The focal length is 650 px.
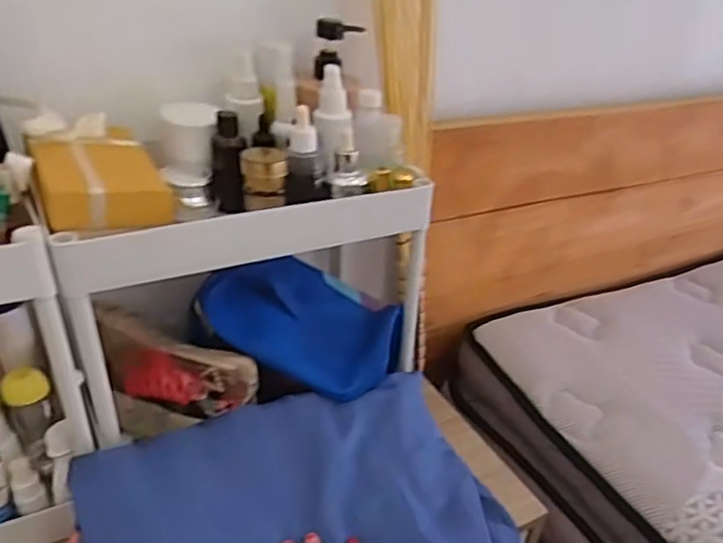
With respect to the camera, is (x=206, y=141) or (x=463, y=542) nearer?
(x=463, y=542)

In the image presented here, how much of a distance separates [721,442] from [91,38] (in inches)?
32.48

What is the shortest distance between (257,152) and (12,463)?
0.37m

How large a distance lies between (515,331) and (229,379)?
0.38 metres

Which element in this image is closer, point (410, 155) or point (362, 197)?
point (362, 197)

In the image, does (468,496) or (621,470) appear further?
(621,470)

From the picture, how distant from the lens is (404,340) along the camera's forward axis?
0.74 meters

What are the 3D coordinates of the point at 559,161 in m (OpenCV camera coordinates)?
(0.276, -0.149, 0.896)

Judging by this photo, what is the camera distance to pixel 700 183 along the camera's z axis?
1.07 metres

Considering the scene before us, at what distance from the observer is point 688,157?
103.4cm

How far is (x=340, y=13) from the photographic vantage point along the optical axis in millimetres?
705

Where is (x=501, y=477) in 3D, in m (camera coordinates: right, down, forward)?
(0.162, 0.237, 0.718)

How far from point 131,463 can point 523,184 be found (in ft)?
1.95

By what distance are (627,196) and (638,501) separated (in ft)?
1.66

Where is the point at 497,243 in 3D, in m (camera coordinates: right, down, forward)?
(0.195, -0.037, 0.918)

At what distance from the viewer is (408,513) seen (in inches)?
23.63

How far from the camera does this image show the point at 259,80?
69.9 cm

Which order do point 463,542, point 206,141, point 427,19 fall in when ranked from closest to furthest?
point 463,542, point 206,141, point 427,19

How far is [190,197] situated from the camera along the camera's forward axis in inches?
25.53

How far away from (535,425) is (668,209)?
1.630 feet

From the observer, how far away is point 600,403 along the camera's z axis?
0.79m

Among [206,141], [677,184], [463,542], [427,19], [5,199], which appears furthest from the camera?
[677,184]

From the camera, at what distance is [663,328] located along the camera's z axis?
92.0cm
